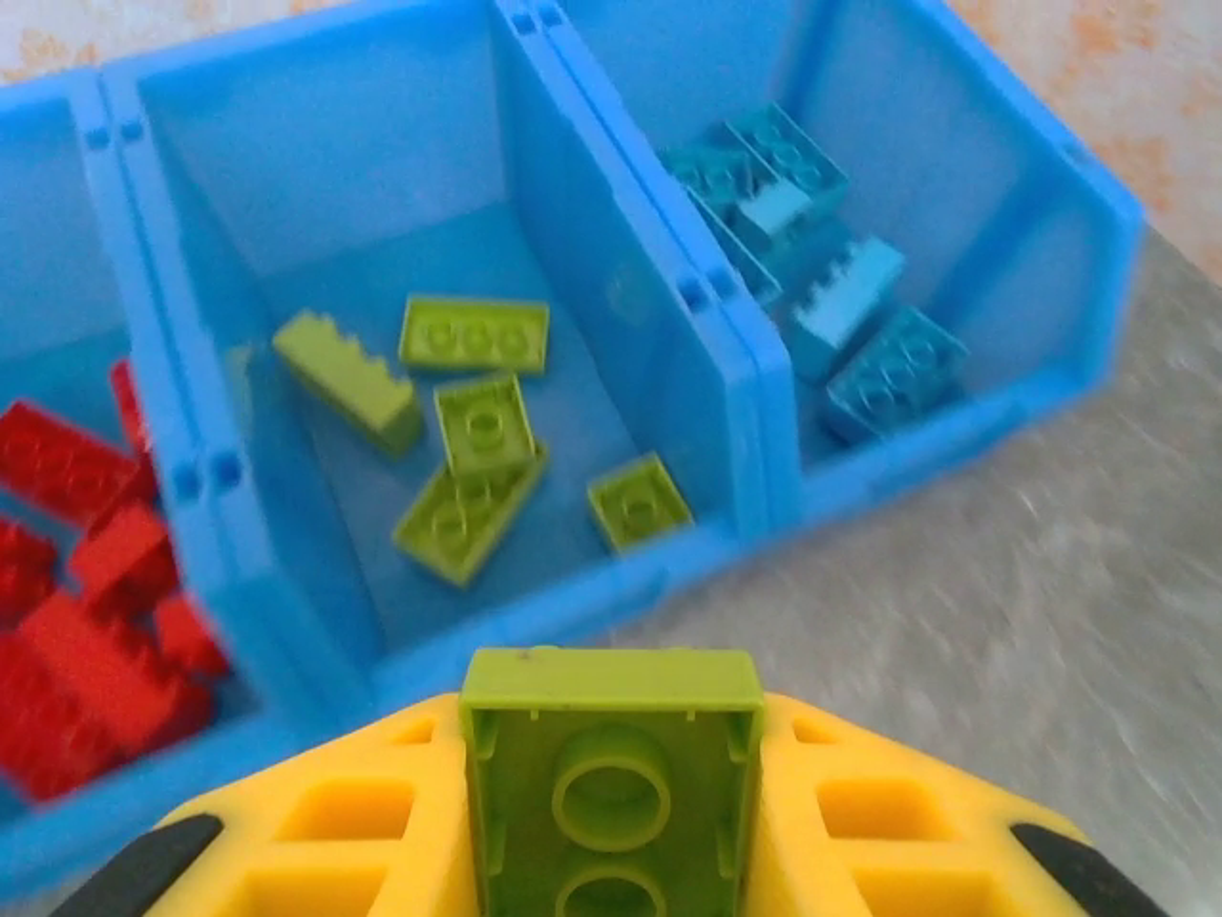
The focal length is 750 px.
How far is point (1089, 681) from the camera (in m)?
0.297
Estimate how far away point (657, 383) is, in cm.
27.3
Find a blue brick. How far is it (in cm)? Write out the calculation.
Position in the image: (905, 371)
Edges: (842, 438), (945, 330)
Size in the image = √((945 − 842)² + (438 − 330)²) = 149 px
True size ≈ 6.9 cm
Depth = focal length × true size ÷ size in the image = 750 × 6.9 ÷ 149 = 34.7 cm
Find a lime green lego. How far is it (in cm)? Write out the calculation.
Position in the image: (333, 367)
Edges: (285, 326), (418, 434)
Size in the image = √((418 − 285)² + (434 − 326)²) = 171 px
True size ≈ 7.1 cm
Depth = focal length × true size ÷ size in the image = 750 × 7.1 ÷ 171 = 31.1 cm
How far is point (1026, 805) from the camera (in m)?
0.066
